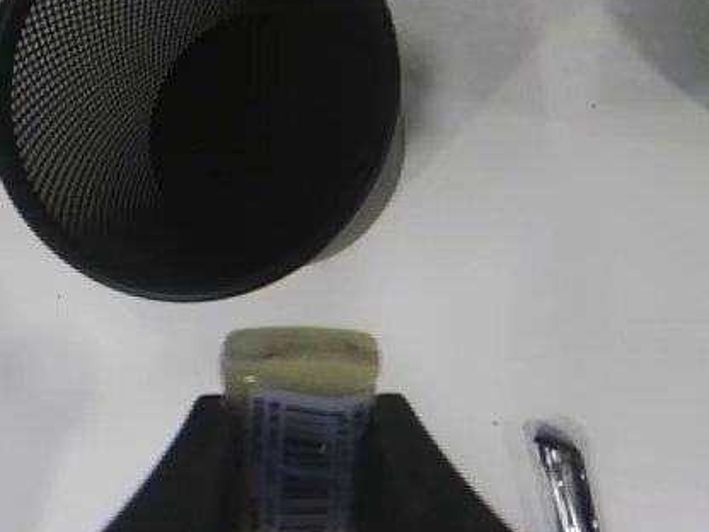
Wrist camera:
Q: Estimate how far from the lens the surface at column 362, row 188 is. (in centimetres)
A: 15.5
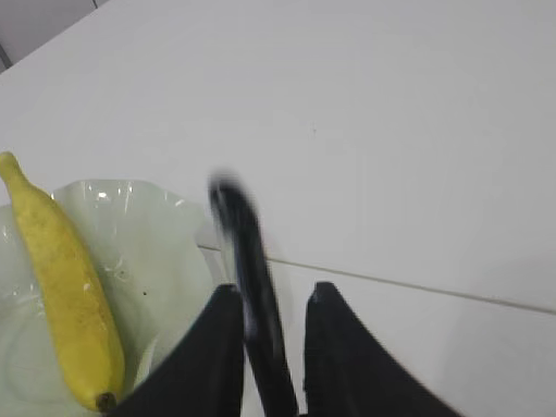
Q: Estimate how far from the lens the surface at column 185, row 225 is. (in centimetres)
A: 37.0
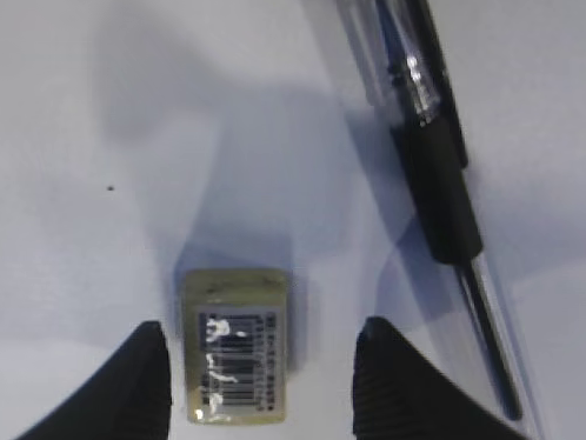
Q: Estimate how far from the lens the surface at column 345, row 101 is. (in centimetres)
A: 11.1
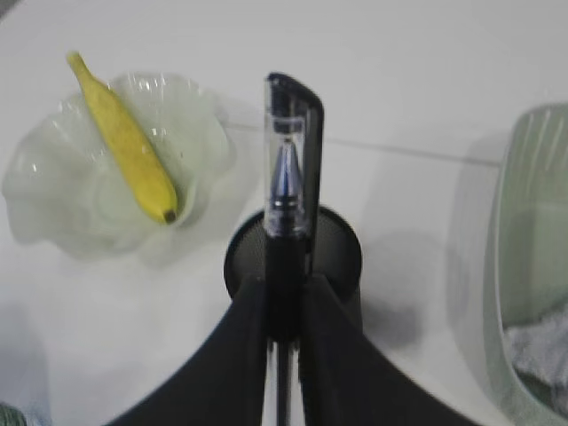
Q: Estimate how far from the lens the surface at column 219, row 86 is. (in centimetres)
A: 53.5
